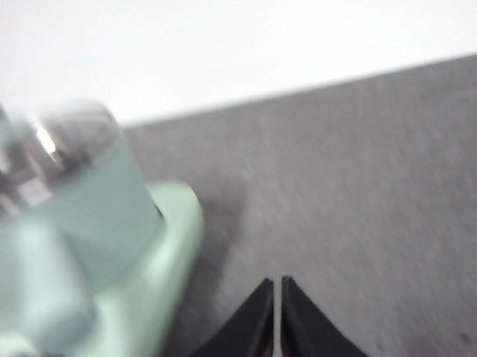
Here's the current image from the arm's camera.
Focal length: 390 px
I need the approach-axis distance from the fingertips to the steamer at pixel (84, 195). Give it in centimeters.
approximately 12.5 centimeters
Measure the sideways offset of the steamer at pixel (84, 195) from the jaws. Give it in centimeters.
12.1 centimeters to the left
